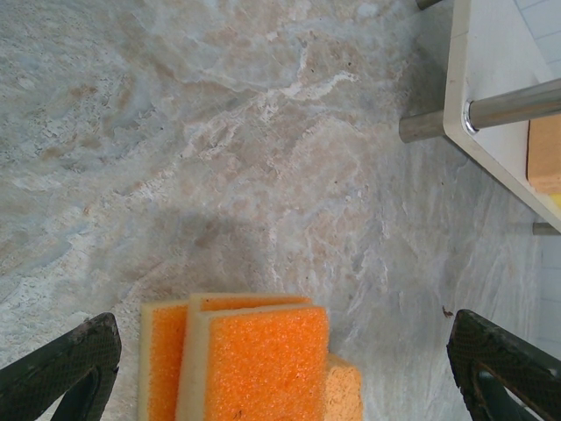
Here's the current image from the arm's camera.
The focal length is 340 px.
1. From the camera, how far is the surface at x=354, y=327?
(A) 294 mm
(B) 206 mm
(A)
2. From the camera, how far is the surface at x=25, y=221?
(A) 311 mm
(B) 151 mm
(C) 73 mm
(B)
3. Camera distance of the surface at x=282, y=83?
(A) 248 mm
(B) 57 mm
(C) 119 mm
(A)
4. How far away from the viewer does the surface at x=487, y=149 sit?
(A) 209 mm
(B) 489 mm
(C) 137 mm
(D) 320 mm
(D)
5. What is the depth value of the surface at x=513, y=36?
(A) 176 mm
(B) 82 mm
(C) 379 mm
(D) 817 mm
(C)
